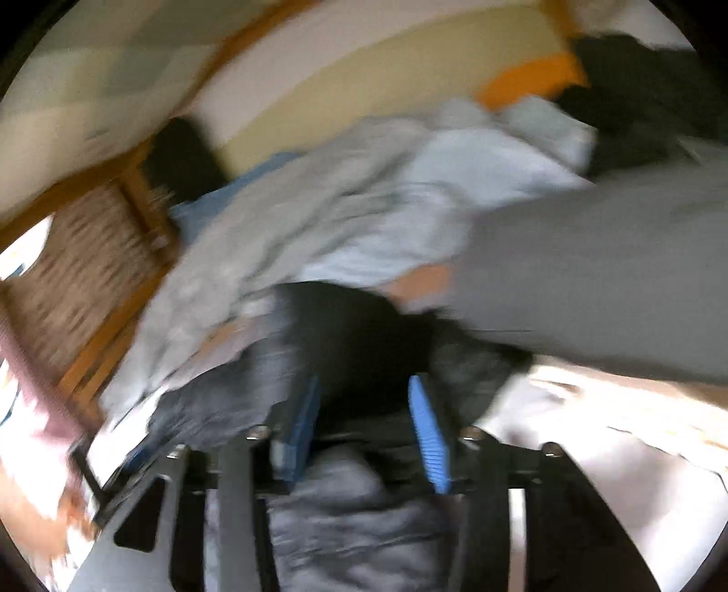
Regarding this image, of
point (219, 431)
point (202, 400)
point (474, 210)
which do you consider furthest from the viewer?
point (474, 210)

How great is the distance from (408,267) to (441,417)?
15.91 inches

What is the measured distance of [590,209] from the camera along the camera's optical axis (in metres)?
0.127

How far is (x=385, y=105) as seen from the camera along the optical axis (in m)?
0.791

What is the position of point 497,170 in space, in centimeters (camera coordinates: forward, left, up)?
(41.0, -24.1, 24.1)

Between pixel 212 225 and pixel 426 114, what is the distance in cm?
72.3

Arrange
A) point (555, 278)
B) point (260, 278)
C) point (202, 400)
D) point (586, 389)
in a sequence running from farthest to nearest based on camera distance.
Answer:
point (260, 278) > point (202, 400) > point (586, 389) > point (555, 278)

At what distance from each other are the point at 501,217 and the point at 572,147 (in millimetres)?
383

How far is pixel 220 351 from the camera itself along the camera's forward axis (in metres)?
0.620

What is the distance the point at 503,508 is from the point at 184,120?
1.399 metres

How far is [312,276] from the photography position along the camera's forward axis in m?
0.583

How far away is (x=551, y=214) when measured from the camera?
0.499 feet

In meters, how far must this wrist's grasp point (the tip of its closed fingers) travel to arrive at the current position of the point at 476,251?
0.119

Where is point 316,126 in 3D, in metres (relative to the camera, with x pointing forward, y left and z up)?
(0.875, 0.168, 0.671)

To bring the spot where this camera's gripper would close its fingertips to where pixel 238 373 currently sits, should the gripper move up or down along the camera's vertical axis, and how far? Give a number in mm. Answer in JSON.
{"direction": "down", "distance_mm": 71}

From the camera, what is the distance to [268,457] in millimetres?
66

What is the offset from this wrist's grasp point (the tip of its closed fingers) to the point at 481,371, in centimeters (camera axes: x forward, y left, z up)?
(5.3, -8.4, -0.9)

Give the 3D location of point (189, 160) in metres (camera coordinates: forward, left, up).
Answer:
(0.941, 0.766, 0.655)

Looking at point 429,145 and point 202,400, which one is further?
point 429,145

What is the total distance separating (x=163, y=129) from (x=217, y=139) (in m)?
0.307

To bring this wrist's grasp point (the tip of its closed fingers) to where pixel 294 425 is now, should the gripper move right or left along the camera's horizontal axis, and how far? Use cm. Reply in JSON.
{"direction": "left", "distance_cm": 2.1}

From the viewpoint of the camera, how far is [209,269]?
747 mm

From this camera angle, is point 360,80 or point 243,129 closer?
point 360,80

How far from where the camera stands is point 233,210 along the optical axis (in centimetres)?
76.8

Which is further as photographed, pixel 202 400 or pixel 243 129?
pixel 243 129

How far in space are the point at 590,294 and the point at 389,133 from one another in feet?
2.100

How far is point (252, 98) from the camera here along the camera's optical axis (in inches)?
32.27
